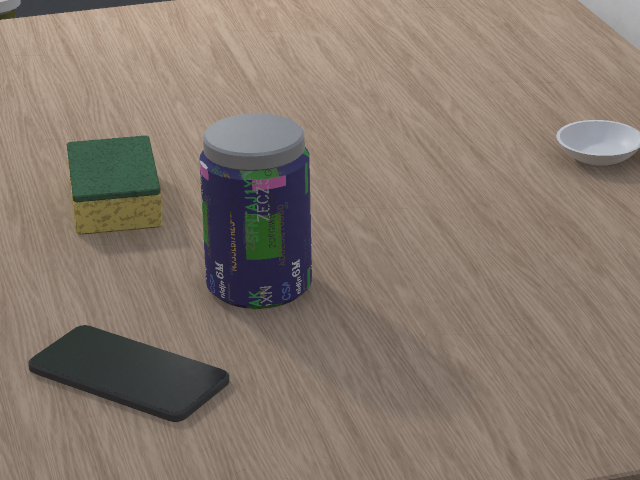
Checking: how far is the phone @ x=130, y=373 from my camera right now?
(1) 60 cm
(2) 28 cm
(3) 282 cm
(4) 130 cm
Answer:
(4)
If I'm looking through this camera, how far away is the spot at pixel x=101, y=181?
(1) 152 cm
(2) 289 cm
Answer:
(1)
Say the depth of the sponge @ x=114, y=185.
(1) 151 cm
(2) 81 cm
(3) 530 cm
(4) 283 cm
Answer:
(1)
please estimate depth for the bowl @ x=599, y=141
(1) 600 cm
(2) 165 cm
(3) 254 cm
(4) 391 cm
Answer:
(2)
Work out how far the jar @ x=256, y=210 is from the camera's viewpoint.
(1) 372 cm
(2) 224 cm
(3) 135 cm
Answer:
(3)
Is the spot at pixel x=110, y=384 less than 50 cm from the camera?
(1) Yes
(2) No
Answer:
(2)
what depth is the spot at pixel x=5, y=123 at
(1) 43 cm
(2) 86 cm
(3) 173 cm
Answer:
(3)
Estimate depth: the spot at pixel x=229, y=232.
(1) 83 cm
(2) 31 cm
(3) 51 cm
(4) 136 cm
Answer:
(4)
